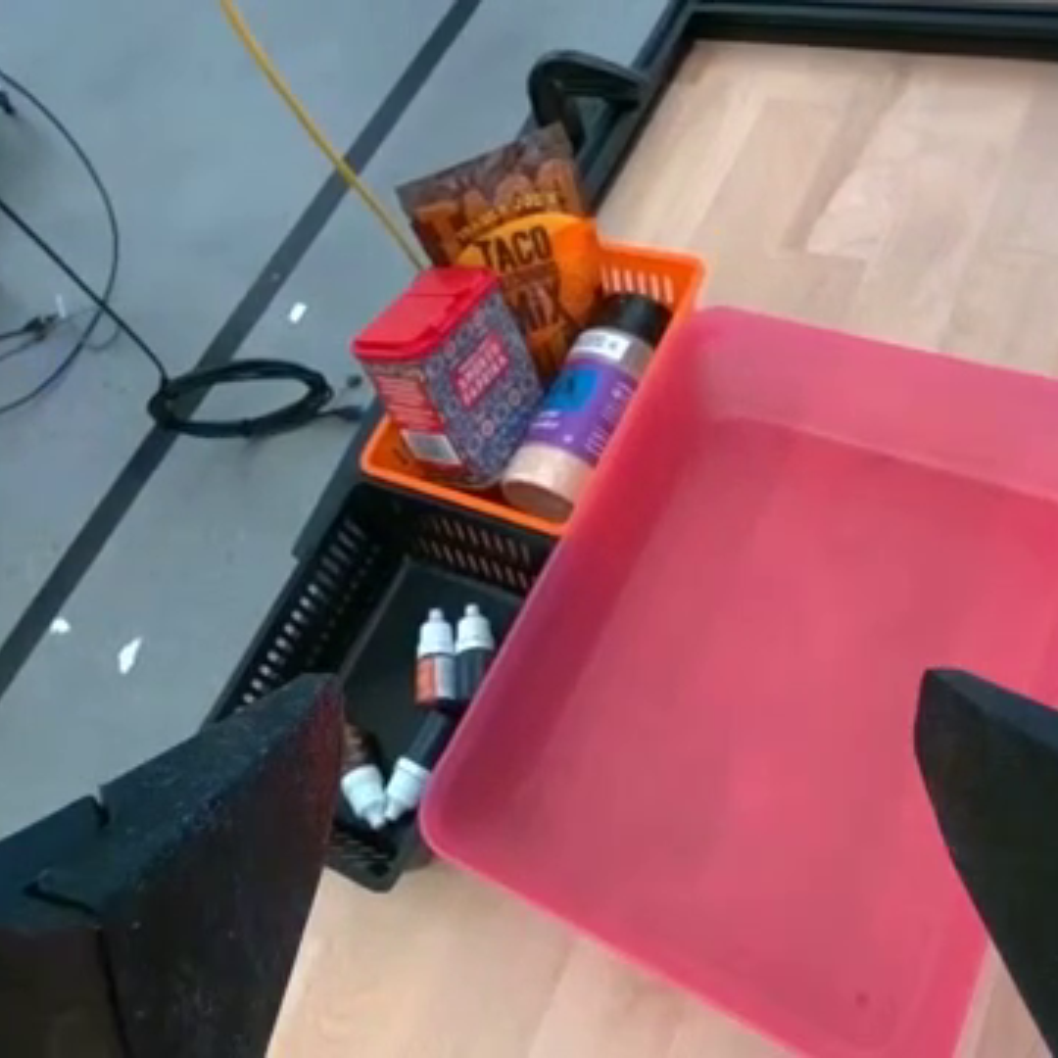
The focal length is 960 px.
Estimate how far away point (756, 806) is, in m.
0.373
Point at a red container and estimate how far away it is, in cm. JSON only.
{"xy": [850, 524], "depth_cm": 41.7}
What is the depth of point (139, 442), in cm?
178.0
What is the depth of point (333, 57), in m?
2.198
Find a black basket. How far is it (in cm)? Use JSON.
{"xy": [412, 553], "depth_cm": 46.4}
